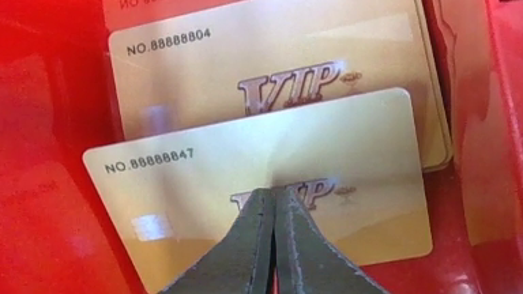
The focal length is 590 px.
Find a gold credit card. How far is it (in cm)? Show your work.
Pixel: (305, 45)
Opposite edges: (123, 129), (434, 62)
Size in pixels = √((434 − 123)² + (129 − 62)²) = 318 px
Real size ≈ 8.7 cm
Depth = focal length × real size / size in pixels = 590 × 8.7 / 318 = 16.1 cm
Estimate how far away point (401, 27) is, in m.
0.154
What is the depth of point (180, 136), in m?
0.146
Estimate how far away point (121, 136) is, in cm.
17.2
